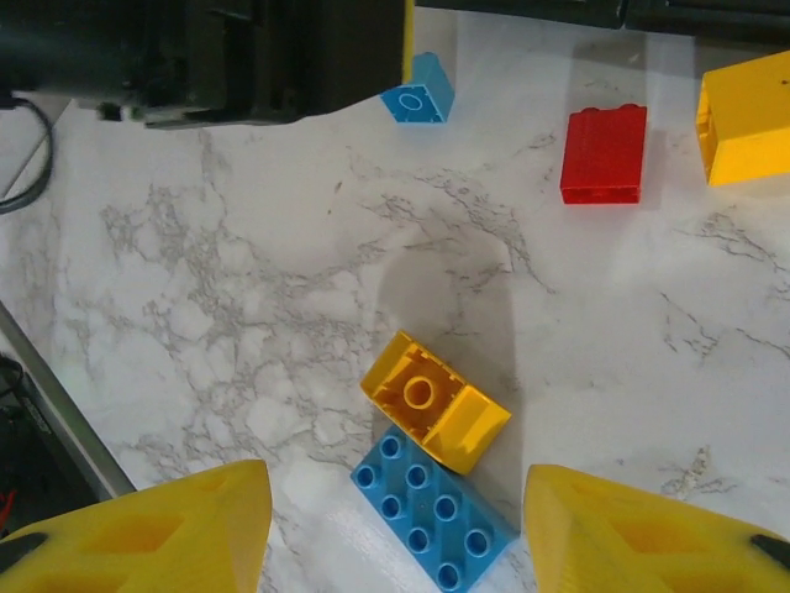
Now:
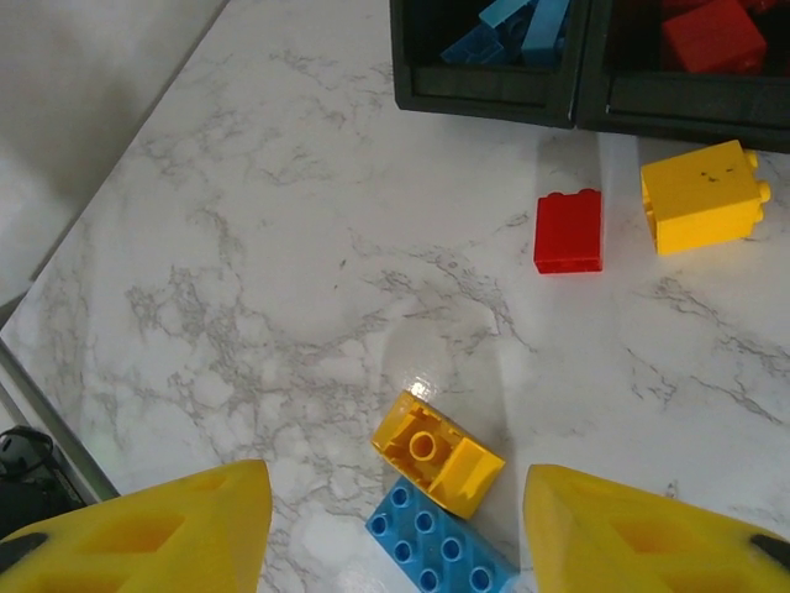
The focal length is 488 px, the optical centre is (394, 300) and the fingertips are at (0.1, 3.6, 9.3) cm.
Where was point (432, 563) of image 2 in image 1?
[423, 521]
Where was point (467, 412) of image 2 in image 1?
[471, 356]
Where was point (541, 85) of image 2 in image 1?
out of view
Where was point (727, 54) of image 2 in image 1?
out of view
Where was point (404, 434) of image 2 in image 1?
[398, 378]
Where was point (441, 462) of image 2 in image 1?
[439, 412]
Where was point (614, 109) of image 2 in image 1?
[675, 1]
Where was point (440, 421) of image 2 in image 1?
[440, 366]
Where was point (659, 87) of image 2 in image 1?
out of view
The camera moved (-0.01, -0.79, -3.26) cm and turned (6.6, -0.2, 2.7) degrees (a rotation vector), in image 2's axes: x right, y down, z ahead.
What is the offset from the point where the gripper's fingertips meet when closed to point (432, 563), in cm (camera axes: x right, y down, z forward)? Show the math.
Match in image 1: (423, 521)
Lens distortion: small
Corrected for the turn = (423, 521) rotated by (-6.6, 0.2, -2.7) degrees = (439, 591)
Parallax in y = 591 - 563 = 28 px
Pixels from centre = 591 - 300 = 291 px
Depth = (focal length * move down - pixels from centre * move ahead) / parallax = (488 * (-0.79) - 291 * (-3.26)) / 28 = (-385.52 - (-948.66)) / 28 = 563.14 / 28 = 20.1 cm
Right of the camera = (x - centre x) * depth / focal length = (432 - 394) * 20.1 / 488 = 1.6 cm
Down from the camera = (y - centre y) * depth / focal length = (563 - 300) * 20.1 / 488 = 10.8 cm
From the fingertips = (right, down, depth) - fingertips = (1.6, 10.8, 20.1) - (0.1, 3.6, 9.3) = (1.5, 7.2, 10.8) cm
Would the fingertips close on that exact spot? no
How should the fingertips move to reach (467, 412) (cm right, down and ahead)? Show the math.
Match in image 1: (471, 356)
Lens distortion: small
Corrected for the turn = (471, 356) rotated by (-6.6, 0.2, -2.7) degrees = (478, 410)
Parallax in x = 478 - 467 = 11 px
Pixels from centre = 478 - 394 = 84 px
Depth = (focal length * move right - pixels from centre * move ahead) / parallax = (488 * (-0.01) - 84 * (-3.26)) / 11 = (-4.88 - (-273.84)) / 11 = 268.96 / 11 = 24.5 cm
Right of the camera = (x - centre x) * depth / focal length = (467 - 394) * 24.5 / 488 = 3.7 cm
Down from the camera = (y - centre y) * depth / focal length = (412 - 300) * 24.5 / 488 = 5.6 cm
From the fingertips = (right, down, depth) - fingertips = (3.7, 5.6, 24.5) - (0.1, 3.6, 9.3) = (3.6, 2.0, 15.2) cm
Would the fingertips close on that exact spot? no
